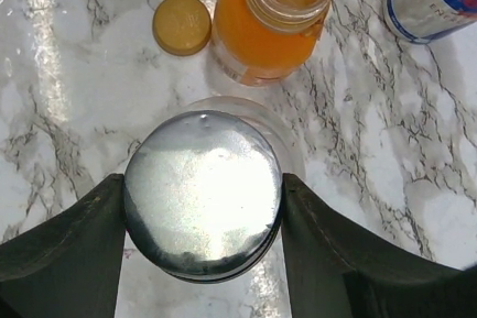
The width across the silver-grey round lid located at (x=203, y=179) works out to 4.8 cm.
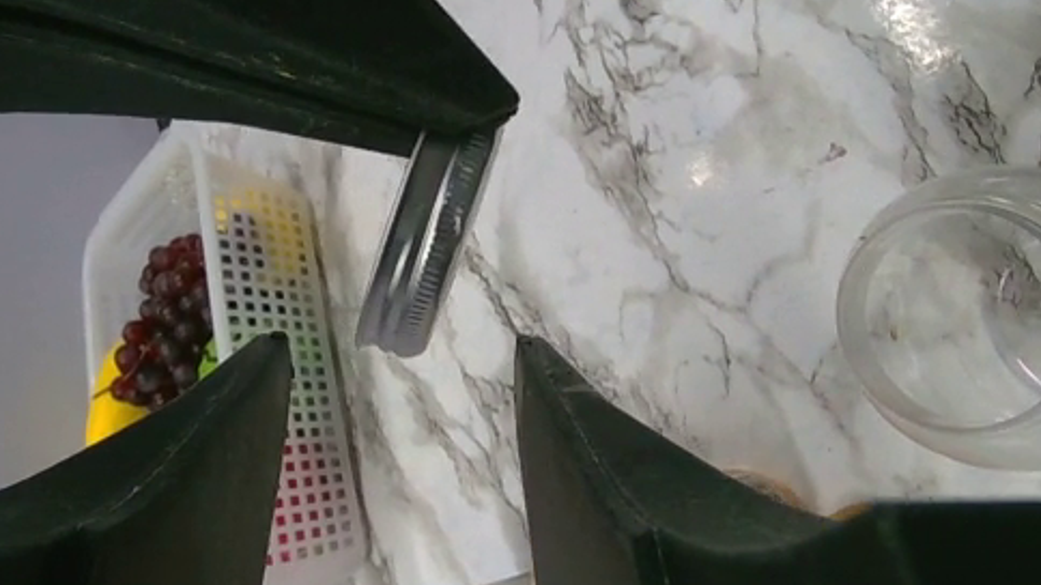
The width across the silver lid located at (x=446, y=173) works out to 1.2 cm.
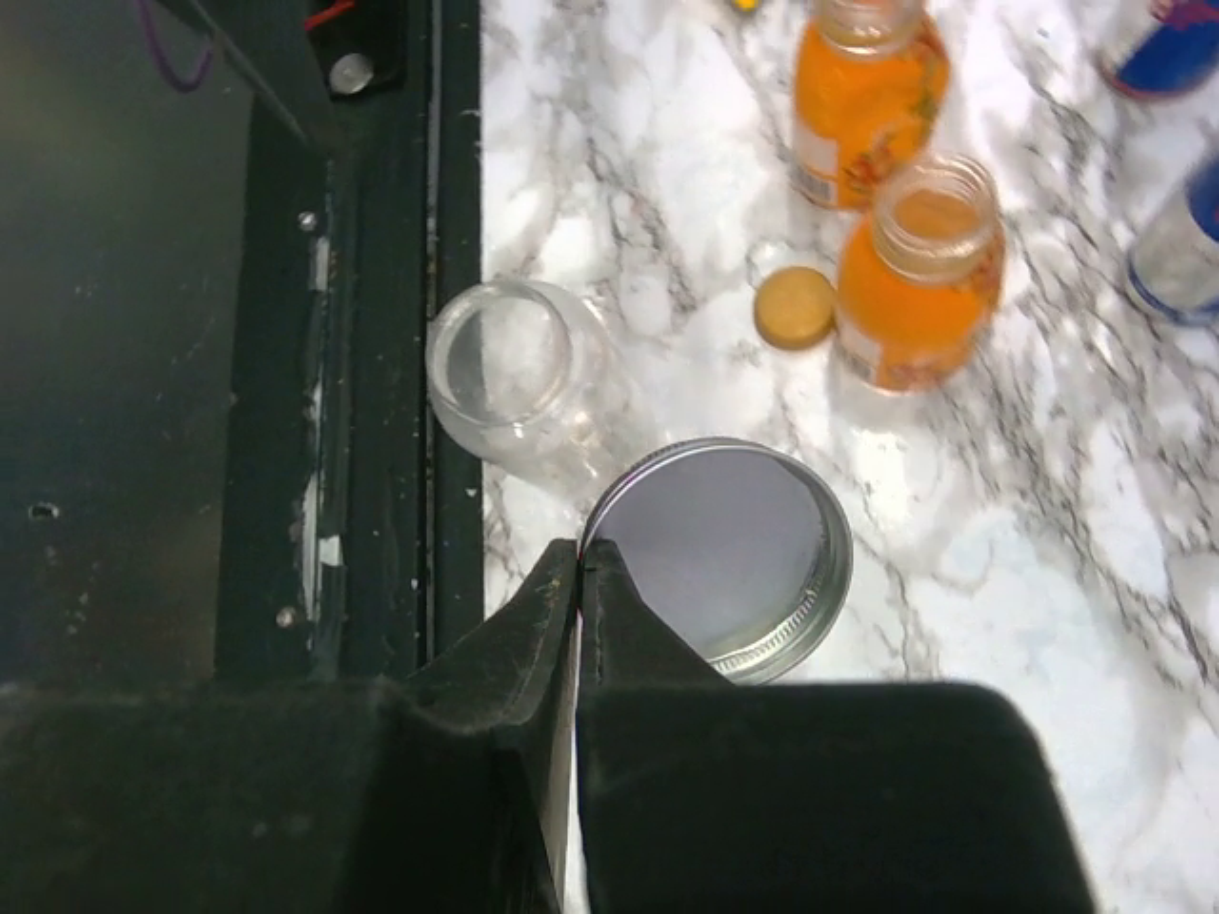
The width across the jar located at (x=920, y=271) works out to 5.8 cm.
